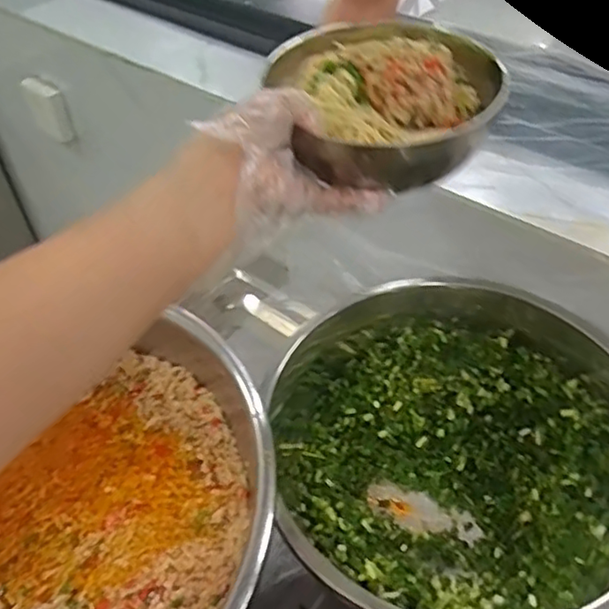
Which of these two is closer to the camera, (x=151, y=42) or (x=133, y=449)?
(x=133, y=449)

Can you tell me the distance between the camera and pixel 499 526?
24.20 inches

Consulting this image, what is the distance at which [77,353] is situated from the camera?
312 millimetres

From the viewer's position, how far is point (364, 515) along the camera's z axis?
0.613m

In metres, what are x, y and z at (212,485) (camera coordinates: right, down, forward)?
(-0.086, 0.170, 0.573)

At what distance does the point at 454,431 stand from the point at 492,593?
157 mm

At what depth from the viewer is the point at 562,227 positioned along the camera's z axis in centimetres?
60.3

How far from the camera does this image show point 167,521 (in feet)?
1.812

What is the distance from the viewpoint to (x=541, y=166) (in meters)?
0.649

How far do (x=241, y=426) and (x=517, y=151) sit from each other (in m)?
0.412

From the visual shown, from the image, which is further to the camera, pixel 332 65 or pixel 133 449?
pixel 133 449

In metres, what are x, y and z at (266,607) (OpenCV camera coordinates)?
(-0.035, 0.286, 0.578)

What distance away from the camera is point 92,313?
1.038 feet

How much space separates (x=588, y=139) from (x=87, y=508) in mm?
621

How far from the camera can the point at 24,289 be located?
0.297 metres

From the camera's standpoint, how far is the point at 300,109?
387 mm

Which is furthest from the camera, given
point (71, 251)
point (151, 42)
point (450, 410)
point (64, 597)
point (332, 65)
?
point (151, 42)

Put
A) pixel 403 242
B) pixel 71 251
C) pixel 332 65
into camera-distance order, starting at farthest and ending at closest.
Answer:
pixel 403 242 → pixel 332 65 → pixel 71 251

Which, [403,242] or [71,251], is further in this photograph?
[403,242]

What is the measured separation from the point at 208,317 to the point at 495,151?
42.9 cm

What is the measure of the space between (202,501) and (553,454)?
0.347 metres

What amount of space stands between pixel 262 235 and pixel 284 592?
1.293ft

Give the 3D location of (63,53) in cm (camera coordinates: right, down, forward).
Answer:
(-41.2, -42.9, 104.6)
